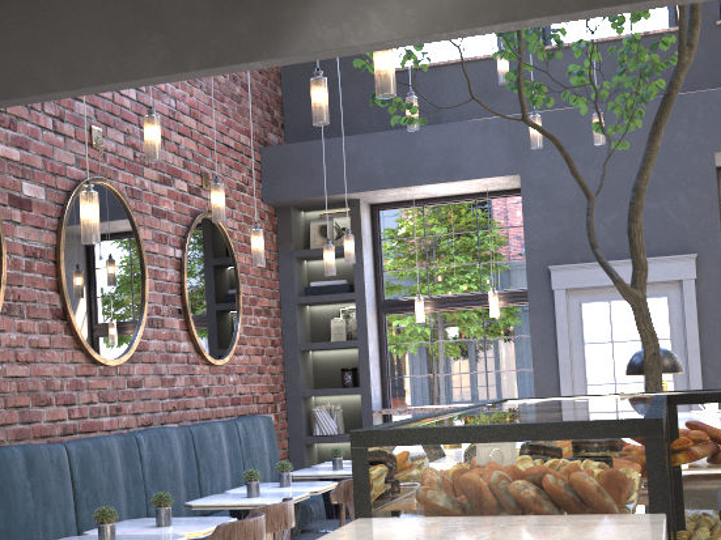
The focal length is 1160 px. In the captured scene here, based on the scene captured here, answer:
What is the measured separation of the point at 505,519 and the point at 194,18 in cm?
270

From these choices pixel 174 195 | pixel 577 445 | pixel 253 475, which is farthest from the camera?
pixel 174 195

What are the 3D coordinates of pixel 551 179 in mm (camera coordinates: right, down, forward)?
(1547, -730, 9694)

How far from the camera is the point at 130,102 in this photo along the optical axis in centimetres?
780

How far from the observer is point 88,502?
6336 mm

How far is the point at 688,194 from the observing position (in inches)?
371

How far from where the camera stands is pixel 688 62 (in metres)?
4.96

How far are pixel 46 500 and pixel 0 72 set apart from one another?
254 centimetres

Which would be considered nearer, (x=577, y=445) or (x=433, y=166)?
(x=577, y=445)

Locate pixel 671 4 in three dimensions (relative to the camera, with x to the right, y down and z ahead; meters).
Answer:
(0.96, -0.82, 3.77)

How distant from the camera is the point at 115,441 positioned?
6.81m

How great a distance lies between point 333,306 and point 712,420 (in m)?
7.77

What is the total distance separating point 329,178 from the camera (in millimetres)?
10176

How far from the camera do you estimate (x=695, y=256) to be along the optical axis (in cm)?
932

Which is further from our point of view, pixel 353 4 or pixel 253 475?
pixel 253 475

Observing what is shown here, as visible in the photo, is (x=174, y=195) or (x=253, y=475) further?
(x=174, y=195)

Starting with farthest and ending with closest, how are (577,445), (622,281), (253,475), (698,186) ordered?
(698,186) > (253,475) > (622,281) > (577,445)

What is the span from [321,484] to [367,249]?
3.75 metres

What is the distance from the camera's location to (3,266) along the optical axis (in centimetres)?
599

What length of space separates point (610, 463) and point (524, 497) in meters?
0.15

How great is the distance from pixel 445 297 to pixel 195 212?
2786 millimetres

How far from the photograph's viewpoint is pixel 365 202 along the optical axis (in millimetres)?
10662

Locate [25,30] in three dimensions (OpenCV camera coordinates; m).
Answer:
(-1.24, -0.89, 4.27)
